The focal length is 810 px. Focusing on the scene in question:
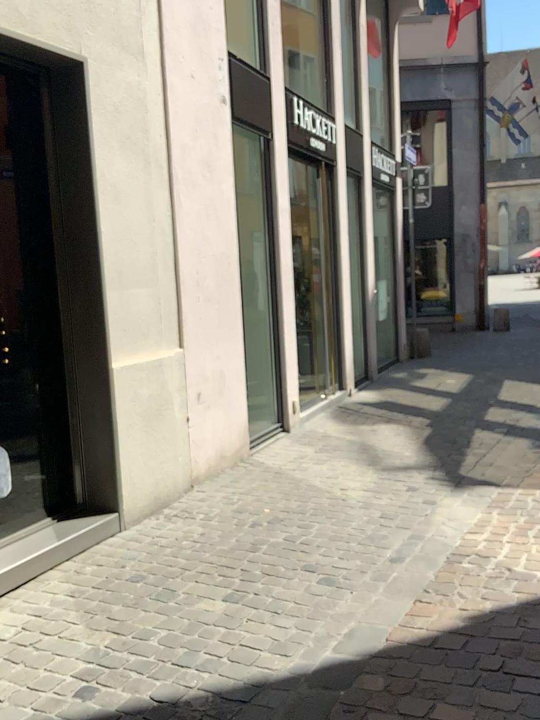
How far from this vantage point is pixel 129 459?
4366mm

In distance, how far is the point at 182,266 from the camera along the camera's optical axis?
482 centimetres

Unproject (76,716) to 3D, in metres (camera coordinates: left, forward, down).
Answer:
(0.59, 2.50, 1.09)

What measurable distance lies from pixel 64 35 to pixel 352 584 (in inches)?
111

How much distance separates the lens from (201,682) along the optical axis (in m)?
2.68

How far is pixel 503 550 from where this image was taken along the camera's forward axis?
142 inches

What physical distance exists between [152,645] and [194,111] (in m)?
3.29

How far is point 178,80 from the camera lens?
4.85 meters

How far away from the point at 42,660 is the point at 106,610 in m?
0.41

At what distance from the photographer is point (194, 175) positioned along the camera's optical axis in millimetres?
5016

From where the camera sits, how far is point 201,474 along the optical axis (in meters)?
4.92

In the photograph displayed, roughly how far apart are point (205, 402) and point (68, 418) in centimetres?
101

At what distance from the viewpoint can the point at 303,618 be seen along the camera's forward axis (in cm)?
309

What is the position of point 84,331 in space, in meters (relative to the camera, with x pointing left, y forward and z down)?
(0.92, 4.06, -0.14)

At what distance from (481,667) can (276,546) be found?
4.40ft

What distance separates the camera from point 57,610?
3.25 m

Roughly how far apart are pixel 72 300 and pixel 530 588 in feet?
8.16

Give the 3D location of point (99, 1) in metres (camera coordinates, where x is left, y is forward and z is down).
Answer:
(0.85, 4.12, -1.79)

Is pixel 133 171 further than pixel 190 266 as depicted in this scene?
No
